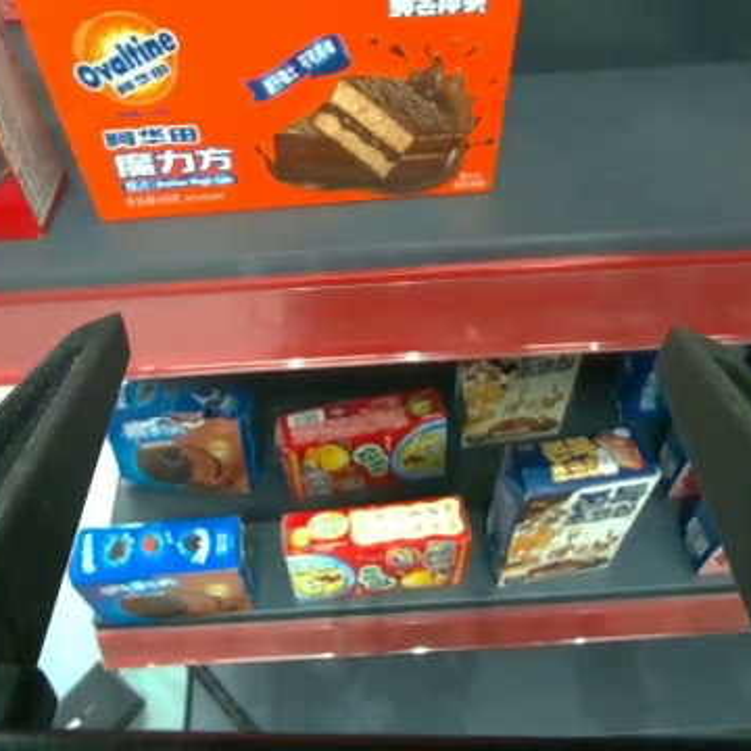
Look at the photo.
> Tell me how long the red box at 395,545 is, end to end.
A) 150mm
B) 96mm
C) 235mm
A
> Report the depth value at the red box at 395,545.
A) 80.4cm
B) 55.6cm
B
